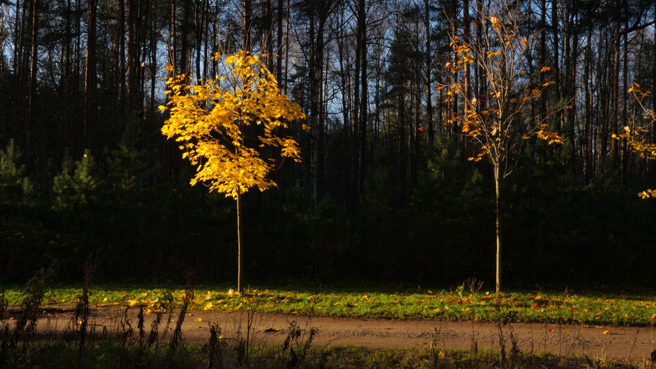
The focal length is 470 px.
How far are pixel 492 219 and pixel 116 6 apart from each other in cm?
1750

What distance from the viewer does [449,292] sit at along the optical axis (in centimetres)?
1157

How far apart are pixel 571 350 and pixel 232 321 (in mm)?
5043

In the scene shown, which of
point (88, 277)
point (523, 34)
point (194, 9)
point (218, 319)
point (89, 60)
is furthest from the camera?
point (194, 9)

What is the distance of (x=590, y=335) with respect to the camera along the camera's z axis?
23.9ft

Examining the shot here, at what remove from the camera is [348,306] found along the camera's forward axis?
928 cm

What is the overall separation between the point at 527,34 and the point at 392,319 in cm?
1136

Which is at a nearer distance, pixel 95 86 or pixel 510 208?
pixel 510 208

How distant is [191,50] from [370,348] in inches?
834

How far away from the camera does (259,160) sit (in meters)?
9.99

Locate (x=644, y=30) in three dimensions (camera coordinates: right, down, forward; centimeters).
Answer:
(1674, -813, 2491)

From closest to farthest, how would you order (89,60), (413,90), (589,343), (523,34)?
(589,343) → (523,34) → (89,60) → (413,90)

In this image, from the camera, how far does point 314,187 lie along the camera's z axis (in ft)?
52.6

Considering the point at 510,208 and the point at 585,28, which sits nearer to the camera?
the point at 510,208

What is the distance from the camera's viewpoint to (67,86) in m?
20.1

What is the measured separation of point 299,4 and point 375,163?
6.60m

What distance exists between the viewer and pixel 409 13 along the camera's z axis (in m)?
18.2

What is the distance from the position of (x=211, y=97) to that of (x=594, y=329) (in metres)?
8.24

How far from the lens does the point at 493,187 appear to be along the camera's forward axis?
14.9m

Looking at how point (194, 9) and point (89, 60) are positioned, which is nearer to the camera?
point (89, 60)

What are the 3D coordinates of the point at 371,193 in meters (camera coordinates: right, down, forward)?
(1.39, 0.30, 14.91)

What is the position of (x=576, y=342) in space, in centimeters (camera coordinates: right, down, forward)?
(358, 227, 678)

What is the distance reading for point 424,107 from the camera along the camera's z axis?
30703 millimetres
